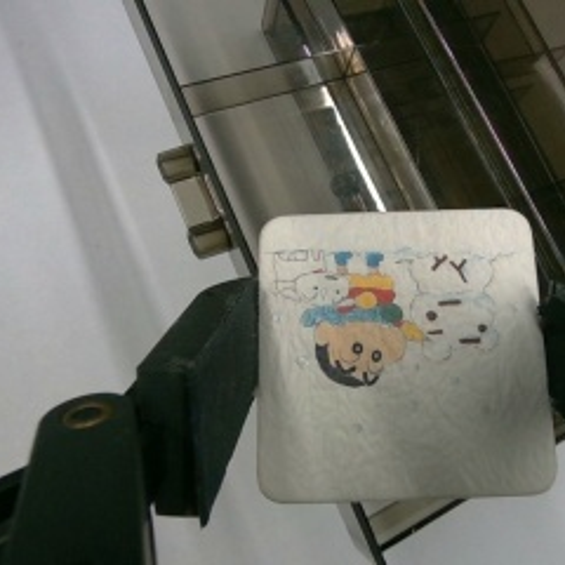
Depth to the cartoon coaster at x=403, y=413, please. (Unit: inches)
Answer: 3.5 inches.
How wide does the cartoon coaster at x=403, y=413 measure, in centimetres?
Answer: 5.0 centimetres.
